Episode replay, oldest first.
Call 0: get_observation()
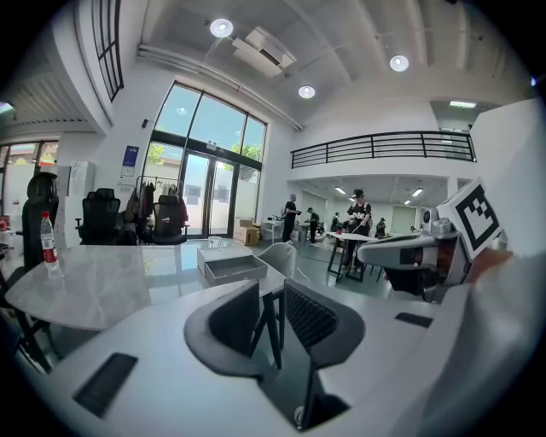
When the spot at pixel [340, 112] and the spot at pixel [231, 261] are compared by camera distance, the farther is the spot at pixel [340, 112].
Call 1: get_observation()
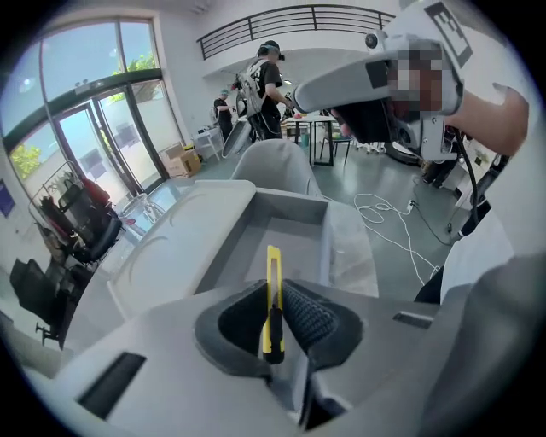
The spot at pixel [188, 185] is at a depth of 7.0ft.
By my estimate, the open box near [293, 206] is 0.7ft from the camera.
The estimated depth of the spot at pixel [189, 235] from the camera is 0.5ft.
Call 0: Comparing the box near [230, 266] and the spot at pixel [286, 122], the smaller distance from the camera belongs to the box near [230, 266].
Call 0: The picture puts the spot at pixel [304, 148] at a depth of 15.2ft.
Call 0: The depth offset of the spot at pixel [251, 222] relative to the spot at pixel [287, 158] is -3.5ft.
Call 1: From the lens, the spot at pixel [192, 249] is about 0.5ft away.
